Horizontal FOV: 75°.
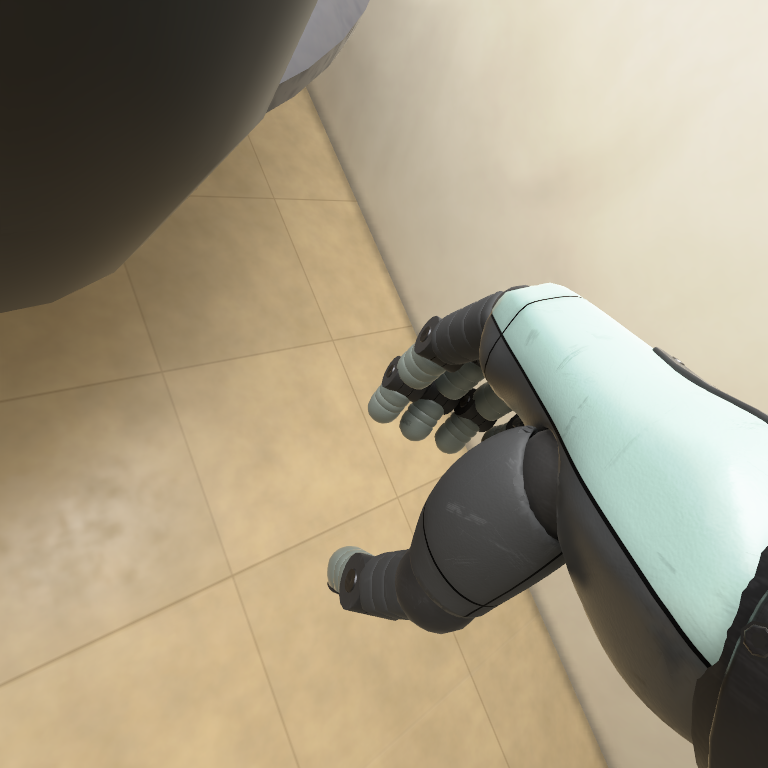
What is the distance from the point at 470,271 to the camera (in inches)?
52.47

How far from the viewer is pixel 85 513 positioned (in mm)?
902

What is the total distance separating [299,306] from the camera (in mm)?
1335

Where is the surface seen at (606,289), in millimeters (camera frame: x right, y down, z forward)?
(476, -202, 1072)

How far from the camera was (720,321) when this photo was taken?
92.6 centimetres

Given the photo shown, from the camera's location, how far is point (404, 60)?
135.4cm

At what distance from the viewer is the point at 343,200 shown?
1584mm

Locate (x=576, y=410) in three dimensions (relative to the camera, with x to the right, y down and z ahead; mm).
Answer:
(35, 5, 92)

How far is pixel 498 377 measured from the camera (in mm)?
122

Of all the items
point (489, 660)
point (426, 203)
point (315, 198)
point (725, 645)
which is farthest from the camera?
point (315, 198)

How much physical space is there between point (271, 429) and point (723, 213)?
99.1cm

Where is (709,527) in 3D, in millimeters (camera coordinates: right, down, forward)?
(43, 19, 66)

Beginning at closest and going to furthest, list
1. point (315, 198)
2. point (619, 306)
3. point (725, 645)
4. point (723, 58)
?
point (725, 645)
point (723, 58)
point (619, 306)
point (315, 198)

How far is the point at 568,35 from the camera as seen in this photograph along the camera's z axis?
40.30 inches

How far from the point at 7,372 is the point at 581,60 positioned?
1.263 metres

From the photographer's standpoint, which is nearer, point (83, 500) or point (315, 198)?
point (83, 500)

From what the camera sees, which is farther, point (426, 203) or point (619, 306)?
point (426, 203)

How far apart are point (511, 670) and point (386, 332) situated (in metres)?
0.955

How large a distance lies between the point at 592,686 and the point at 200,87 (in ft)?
5.268

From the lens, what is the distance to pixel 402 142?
1.419 meters

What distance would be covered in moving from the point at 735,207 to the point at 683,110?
0.201m

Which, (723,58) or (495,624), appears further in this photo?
(495,624)

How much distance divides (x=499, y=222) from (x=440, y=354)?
3.807 ft
